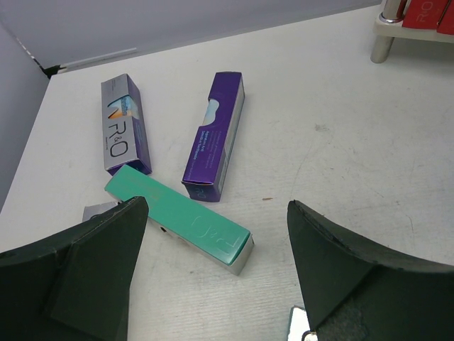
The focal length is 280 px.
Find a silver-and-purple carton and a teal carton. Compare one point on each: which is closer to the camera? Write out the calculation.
Silver-and-purple carton: at (123, 126), depth ≈ 39.9 cm
Teal carton: at (220, 238), depth ≈ 27.7 cm
Comparison: 27.7 < 39.9
Closer: teal carton
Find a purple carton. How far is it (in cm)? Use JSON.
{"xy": [203, 177], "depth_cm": 32.0}
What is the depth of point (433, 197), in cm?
30.8
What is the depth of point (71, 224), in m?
0.377
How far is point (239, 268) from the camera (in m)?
0.292
